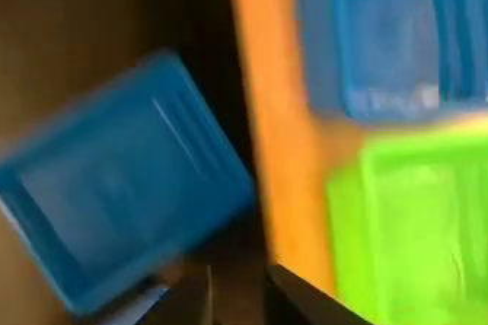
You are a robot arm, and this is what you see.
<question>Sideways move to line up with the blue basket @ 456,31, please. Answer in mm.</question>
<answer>From here, 131 mm to the right.</answer>
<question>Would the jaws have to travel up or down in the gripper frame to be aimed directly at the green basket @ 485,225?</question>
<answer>You'd move down.</answer>
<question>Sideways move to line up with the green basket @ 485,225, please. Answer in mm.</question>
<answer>From here, 154 mm to the right.</answer>
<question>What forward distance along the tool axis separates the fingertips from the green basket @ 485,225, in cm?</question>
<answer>Looks like 15.9 cm.</answer>
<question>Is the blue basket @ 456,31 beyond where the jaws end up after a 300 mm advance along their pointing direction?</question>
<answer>No</answer>
